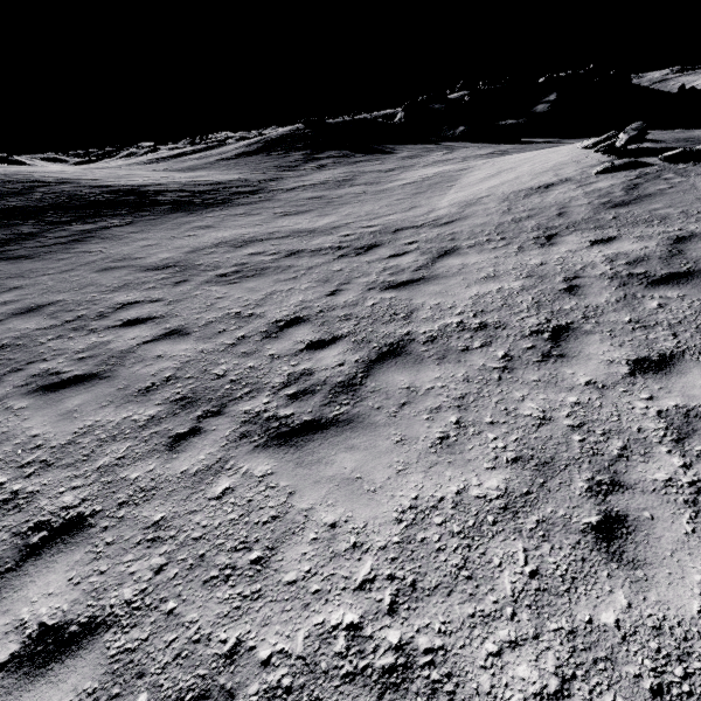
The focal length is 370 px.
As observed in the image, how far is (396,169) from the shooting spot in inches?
837

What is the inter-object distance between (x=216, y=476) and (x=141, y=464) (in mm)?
946

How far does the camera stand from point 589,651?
2.09m

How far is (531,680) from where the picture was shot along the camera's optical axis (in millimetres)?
2029

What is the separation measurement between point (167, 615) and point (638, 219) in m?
9.97

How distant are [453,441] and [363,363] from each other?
69.9 inches

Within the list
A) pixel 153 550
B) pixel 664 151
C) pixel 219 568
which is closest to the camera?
pixel 219 568

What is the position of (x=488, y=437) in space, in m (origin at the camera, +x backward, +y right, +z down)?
(-3.59, 1.34, 0.84)

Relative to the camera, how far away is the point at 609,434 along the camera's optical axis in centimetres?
339

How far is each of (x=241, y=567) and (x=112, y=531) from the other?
1.36 meters

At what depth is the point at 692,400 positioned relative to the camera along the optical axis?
3532mm

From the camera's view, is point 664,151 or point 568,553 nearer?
point 568,553

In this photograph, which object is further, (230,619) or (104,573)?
(104,573)

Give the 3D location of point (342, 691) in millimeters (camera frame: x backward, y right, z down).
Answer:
(-2125, -40, 1917)

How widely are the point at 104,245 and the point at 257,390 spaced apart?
35.7 feet

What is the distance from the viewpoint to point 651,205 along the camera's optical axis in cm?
803

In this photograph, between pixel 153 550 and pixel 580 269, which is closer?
pixel 153 550

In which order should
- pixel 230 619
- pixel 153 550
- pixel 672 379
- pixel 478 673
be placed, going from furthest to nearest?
pixel 672 379, pixel 153 550, pixel 230 619, pixel 478 673

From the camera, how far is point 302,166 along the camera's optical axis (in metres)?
25.2

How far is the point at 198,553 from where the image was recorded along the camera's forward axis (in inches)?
119

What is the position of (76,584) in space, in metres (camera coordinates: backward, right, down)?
(-2.96, -2.13, 1.82)

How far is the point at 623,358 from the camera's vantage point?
4.20 meters

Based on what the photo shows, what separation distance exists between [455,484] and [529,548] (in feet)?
2.36
